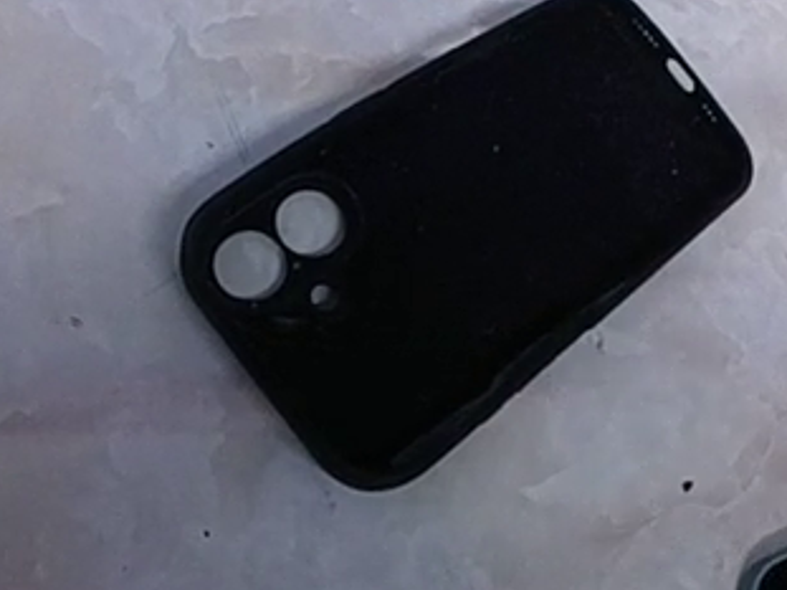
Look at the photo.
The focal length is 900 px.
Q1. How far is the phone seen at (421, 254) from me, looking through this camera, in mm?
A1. 208 mm

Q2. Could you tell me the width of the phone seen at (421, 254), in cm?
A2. 8 cm

